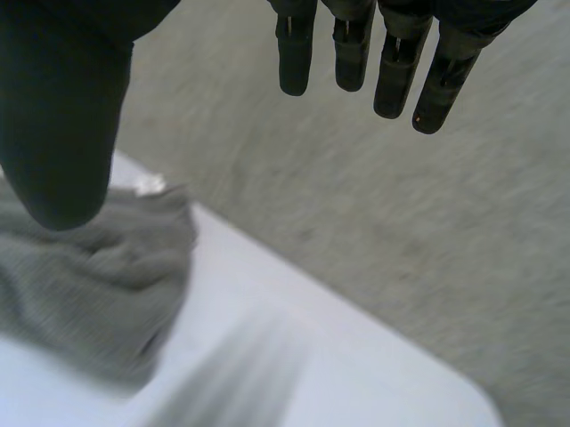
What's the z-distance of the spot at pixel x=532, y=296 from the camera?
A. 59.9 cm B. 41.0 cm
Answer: A
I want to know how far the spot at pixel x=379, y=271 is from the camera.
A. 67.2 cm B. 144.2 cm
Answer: A
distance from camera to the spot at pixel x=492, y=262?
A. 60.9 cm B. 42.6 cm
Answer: A
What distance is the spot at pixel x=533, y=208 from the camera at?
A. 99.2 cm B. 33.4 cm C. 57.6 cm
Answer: C
